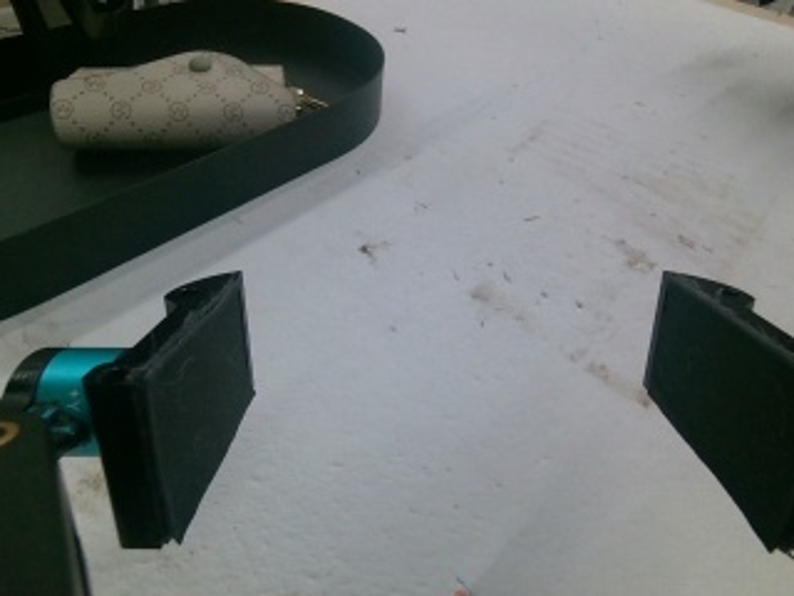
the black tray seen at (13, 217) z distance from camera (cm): 22
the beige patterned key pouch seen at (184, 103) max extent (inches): 4
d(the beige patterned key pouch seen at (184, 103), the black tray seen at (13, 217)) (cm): 9
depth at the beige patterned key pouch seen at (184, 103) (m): 0.24
